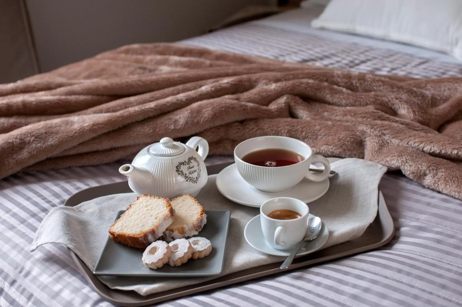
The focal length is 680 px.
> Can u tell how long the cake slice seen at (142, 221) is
roughly 3.5 inches
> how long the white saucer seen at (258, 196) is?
roughly 6.3 inches
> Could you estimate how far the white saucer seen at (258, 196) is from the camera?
roughly 39.0 inches
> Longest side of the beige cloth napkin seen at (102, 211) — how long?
roughly 19.4 inches
